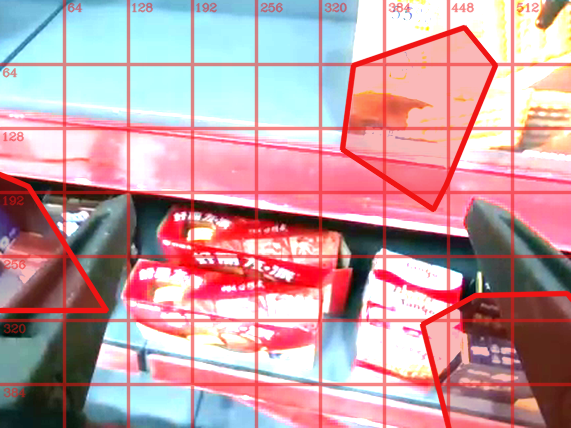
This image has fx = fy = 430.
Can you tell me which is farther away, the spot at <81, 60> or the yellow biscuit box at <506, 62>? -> Looking at the spot at <81, 60> and the yellow biscuit box at <506, 62>, the one further back is the spot at <81, 60>.
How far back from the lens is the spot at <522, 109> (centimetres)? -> From where the picture was taken, the spot at <522, 109> is about 19.5 cm away.
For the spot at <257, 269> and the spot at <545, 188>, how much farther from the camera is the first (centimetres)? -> Depth-wise, the spot at <257, 269> exceeds the spot at <545, 188> by 34.4 cm.
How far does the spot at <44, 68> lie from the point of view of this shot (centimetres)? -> From the lens, the spot at <44, 68> is about 28.3 cm away.
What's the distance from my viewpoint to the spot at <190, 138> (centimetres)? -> The depth of the spot at <190, 138> is 24.5 cm.
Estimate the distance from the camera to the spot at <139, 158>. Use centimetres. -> From the lens, the spot at <139, 158> is about 25.5 cm away.
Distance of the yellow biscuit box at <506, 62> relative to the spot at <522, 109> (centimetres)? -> distance from the spot at <522, 109> to the yellow biscuit box at <506, 62> is roughly 2.6 cm
